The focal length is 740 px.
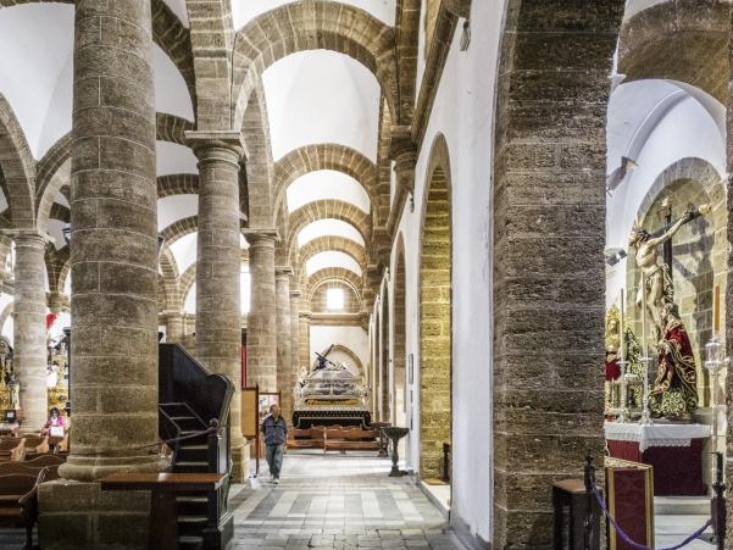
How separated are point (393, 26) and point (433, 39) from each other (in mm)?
4004

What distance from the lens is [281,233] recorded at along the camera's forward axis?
2145 centimetres

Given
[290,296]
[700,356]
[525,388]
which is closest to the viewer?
[525,388]

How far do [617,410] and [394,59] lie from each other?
658cm

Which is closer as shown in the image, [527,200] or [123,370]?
[527,200]

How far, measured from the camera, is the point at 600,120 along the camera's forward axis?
17.7 ft

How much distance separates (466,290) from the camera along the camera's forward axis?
7160mm

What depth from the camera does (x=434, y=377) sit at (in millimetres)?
10843

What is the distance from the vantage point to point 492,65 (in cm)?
586

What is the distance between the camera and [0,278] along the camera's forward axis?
22429 mm

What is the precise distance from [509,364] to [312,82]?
12.6 m

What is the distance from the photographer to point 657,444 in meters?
9.00

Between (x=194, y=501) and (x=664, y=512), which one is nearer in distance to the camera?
(x=194, y=501)

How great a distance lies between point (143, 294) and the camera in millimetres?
6692

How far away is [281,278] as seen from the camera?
2287 cm

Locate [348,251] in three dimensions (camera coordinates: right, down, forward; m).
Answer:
(-0.80, -1.00, 31.87)

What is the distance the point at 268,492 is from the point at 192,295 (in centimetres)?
2418

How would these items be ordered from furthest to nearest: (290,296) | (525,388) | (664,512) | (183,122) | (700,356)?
(290,296)
(183,122)
(700,356)
(664,512)
(525,388)

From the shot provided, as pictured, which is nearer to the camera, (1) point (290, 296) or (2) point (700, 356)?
(2) point (700, 356)

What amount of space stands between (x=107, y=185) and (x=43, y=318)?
1109 centimetres

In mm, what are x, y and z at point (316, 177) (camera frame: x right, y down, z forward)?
(-1572, -3051, 23093)

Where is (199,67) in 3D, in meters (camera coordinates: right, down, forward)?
(-2.61, -3.23, 11.41)

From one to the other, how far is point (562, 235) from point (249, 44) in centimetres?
810
